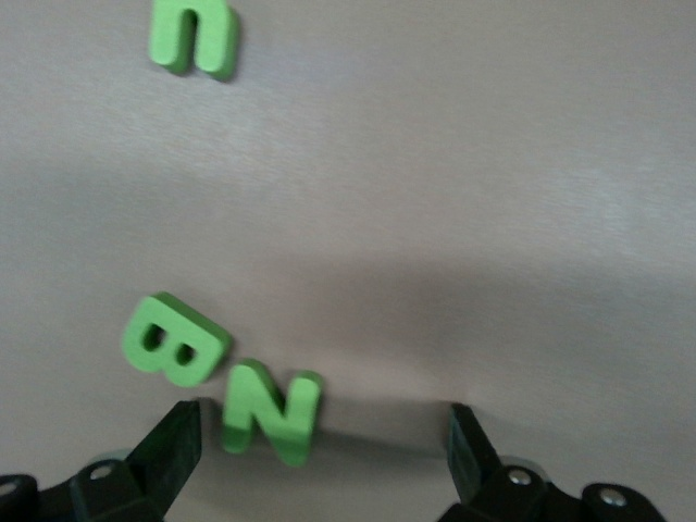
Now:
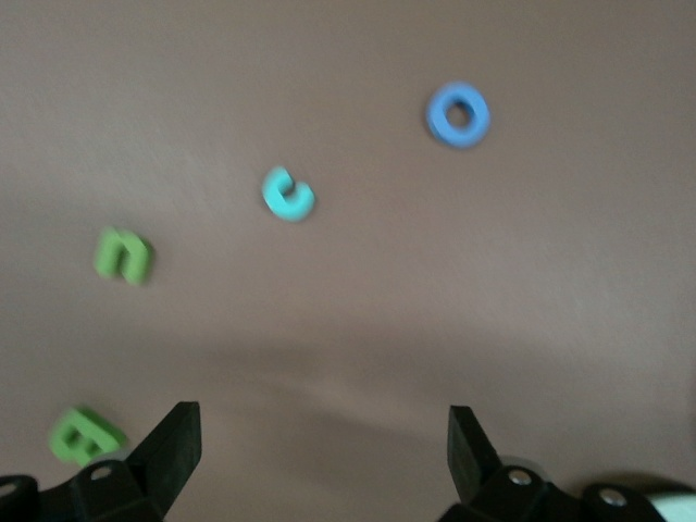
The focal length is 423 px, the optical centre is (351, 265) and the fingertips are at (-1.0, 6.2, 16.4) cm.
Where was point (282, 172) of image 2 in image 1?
out of view
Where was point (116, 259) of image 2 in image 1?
[186, 33]
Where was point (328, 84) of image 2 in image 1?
out of view
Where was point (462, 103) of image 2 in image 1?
out of view
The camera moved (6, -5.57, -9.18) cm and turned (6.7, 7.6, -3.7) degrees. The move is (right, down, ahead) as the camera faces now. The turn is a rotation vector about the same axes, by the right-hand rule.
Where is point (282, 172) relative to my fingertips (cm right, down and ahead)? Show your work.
Match in image 1: out of view, so can't triangulate
Estimated depth ≈ 22.3 cm
Right of the camera = (x - centre x) * depth / focal length = (282 - 351) * 22.3 / 423 = -3.6 cm
Down from the camera = (y - centre y) * depth / focal length = (172 - 265) * 22.3 / 423 = -4.9 cm
From the fingertips = (right, down, depth) - fingertips = (-3.6, -4.9, 22.3) - (-1.0, 6.2, 16.4) = (-2.6, -11.1, 5.9) cm
If I closed now, would that point be between the fingertips? no
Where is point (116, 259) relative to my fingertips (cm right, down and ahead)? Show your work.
Match in image 1: (186, 33)
Lens distortion: small
Without the rotation = (186, 33) rotated by (-6.7, -7.6, 3.7) degrees = (144, 71)
Disparity in y = 71 - 259 = -188 px
Pixels from centre = 71 - 265 = -194 px
Depth = (focal length * move down - pixels from centre * move ahead) / disparity = (423 * (-5.57) - (-194) * (-9.18)) / (-188) = (-2356.11 - 1780.92) / (-188) = -4137.03 / (-188) = 22.0 cm
Right of the camera ≈ -12.4 cm
Down from the camera ≈ -0.3 cm
From the fingertips = (right, down, depth) - fingertips = (-12.4, -0.3, 22.0) - (-1.0, 6.2, 16.4) = (-11.4, -6.5, 5.6) cm
If I closed now, would that point be between the fingertips? no
